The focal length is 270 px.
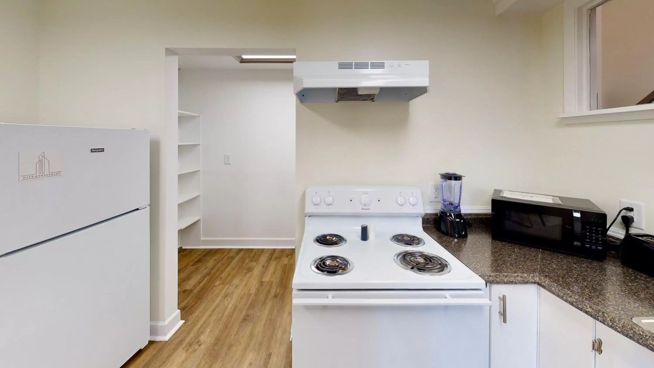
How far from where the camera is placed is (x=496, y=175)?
1.76m

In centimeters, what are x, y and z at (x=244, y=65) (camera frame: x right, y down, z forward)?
(-101, -143, 326)

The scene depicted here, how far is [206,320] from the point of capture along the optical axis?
206 cm

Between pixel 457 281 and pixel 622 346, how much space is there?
17.5 inches

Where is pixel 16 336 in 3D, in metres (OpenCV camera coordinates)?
(-1.24, 0.61, 1.08)

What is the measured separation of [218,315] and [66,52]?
211 cm

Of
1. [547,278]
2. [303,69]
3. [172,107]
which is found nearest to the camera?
[547,278]

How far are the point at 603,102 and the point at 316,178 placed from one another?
1611 mm

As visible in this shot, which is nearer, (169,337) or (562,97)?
(562,97)

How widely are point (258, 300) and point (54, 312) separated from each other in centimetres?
136

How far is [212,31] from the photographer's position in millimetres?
1748

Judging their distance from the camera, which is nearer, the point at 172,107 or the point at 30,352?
the point at 30,352

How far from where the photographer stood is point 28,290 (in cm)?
112

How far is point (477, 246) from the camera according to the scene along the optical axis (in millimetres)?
1404

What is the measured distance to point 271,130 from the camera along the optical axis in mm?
3494

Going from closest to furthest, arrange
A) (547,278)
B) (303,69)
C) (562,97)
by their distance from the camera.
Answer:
1. (547,278)
2. (303,69)
3. (562,97)

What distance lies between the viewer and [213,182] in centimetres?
355

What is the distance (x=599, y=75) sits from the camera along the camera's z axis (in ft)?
4.69

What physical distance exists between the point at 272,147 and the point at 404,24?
223 centimetres

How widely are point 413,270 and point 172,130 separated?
1.75 m

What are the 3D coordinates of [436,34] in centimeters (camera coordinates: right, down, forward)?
(70, -96, 173)

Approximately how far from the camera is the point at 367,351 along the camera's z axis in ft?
3.37

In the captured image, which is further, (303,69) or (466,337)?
(303,69)
